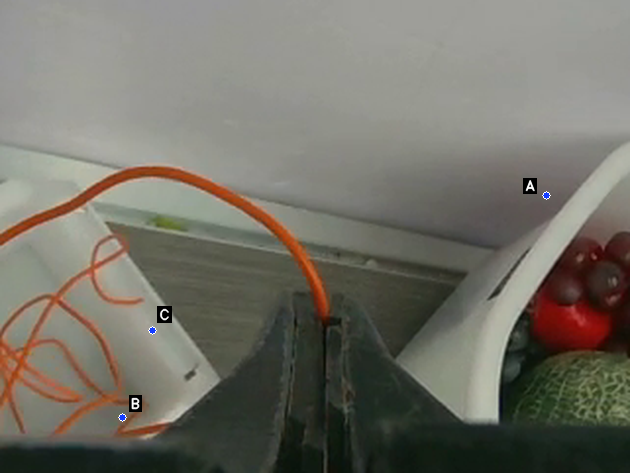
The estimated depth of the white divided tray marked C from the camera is 34 cm.
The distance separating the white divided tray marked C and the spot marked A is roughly 26 cm.
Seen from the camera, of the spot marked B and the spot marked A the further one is the spot marked A.
